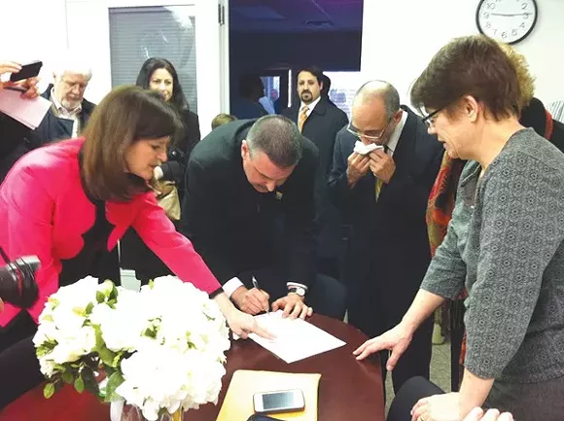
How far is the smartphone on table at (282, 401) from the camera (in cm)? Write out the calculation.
Endpoints: (253, 404), (304, 398)
Actual size ≈ 10.9 cm
Apparent size = √((304 - 253)² + (404 - 398)²) = 51 px
Focal length ≈ 540 px
Distance = focal length × actual size / apparent size = 540 × 10.9 / 51 = 115.4 cm
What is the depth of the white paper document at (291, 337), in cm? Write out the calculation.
Endpoints: (249, 335), (345, 344)
Actual size ≈ 26.7 cm
Apparent size = √((345 - 249)² + (344 - 335)²) = 96 px
Distance = focal length × actual size / apparent size = 540 × 26.7 / 96 = 150.2 cm
